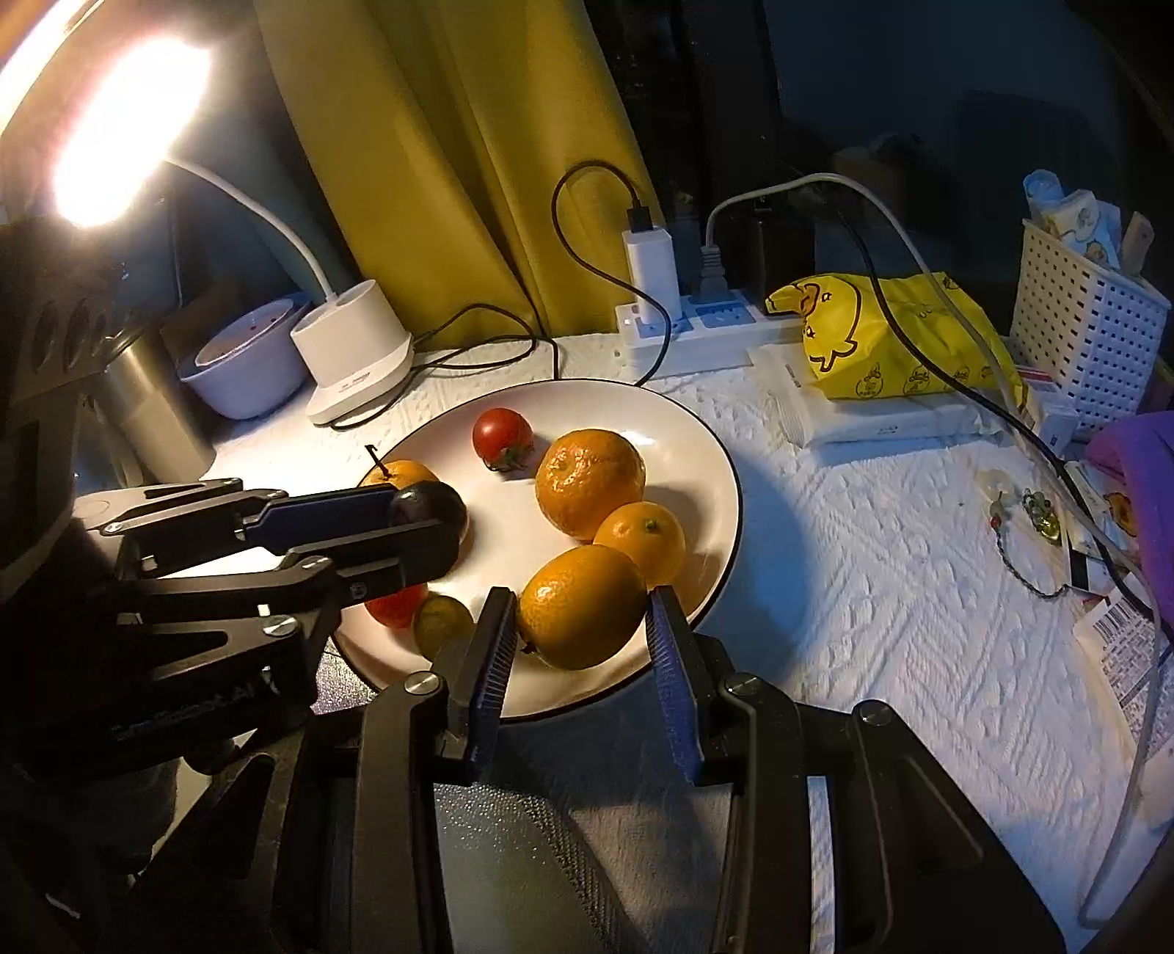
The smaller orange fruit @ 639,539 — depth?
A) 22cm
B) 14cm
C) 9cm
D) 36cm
B
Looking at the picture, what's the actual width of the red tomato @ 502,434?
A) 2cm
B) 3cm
B
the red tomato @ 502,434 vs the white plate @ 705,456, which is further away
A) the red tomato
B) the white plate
A
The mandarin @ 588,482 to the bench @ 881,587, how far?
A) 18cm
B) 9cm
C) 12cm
C
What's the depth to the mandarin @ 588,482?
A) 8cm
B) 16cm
B
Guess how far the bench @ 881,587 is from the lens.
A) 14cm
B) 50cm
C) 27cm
A
